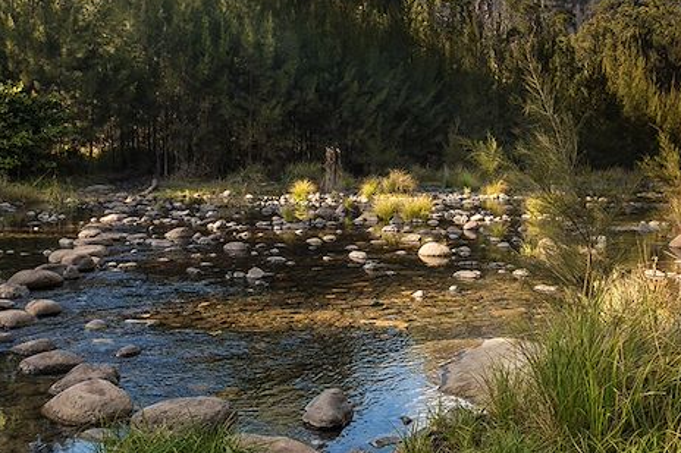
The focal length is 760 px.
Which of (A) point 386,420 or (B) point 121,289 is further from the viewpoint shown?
(B) point 121,289

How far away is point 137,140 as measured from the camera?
29205 mm

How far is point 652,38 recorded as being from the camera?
138ft

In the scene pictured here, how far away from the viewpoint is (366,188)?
21127 mm

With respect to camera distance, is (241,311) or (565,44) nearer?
(241,311)

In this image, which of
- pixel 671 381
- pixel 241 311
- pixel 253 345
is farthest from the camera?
pixel 241 311

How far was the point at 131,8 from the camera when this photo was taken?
86.4 ft

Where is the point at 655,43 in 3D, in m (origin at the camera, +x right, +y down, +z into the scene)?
(17.79, -10.38, 40.78)

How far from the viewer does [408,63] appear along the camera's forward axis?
3105cm

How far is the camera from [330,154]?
77.0 feet

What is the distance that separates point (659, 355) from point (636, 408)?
32 cm

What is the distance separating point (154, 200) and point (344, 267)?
37.7ft

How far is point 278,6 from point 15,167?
10.3 m

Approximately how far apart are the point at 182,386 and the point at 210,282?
419cm

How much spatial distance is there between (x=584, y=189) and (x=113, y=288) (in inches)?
256

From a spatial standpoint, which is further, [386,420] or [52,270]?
[52,270]

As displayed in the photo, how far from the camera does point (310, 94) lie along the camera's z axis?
27.0 m

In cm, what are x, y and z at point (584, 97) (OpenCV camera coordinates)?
(921, -487, 2761)

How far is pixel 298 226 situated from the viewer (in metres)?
15.9

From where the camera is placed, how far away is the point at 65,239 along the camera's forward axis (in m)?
13.4

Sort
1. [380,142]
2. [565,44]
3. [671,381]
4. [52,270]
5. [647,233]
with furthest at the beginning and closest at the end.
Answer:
[565,44], [380,142], [647,233], [52,270], [671,381]

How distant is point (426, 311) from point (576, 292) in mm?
3413

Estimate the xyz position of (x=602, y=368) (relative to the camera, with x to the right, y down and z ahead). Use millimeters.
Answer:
(1358, 740, 3841)
